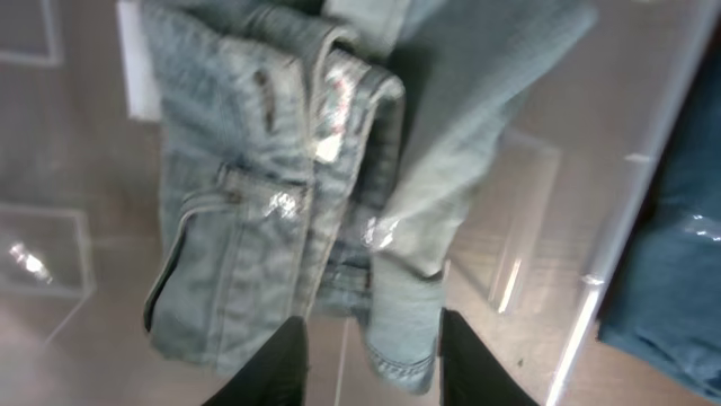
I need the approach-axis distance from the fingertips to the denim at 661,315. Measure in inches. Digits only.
5.8

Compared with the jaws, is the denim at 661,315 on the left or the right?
right

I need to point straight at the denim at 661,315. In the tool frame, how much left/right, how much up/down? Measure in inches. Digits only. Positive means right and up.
9.1, -4.8

